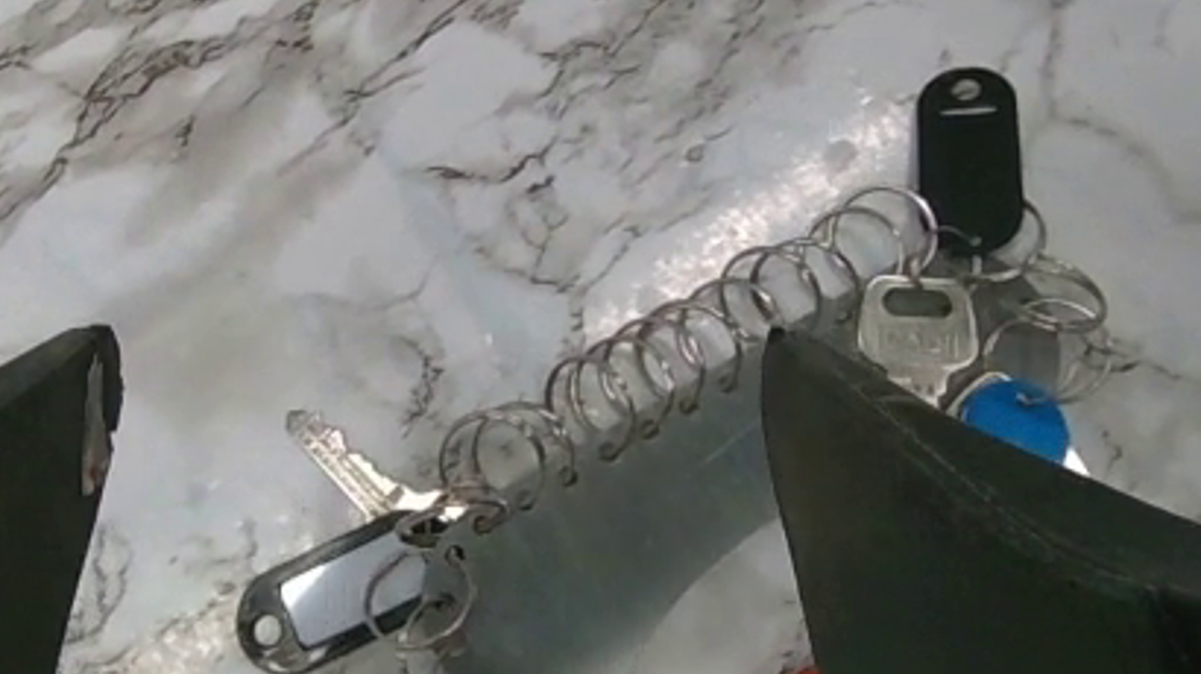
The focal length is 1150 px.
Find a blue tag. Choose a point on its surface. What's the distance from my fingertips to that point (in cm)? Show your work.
Where the fingertips would meet: at (436, 361), depth ≈ 14.9 cm
Blue tag: at (1009, 408), depth ≈ 24.0 cm
Ahead = object depth − fingertip depth = 24.0 − 14.9 = 9.1 cm
Right of the fingertips ≈ 11.6 cm
Down from the fingertips ≈ 2.2 cm
Distance = √(ahead² + right² + down²) = √(9.1² + 11.6² + 2.2²) = 14.9 cm
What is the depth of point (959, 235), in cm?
25.2
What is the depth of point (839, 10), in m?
0.281
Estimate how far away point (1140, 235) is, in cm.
26.3
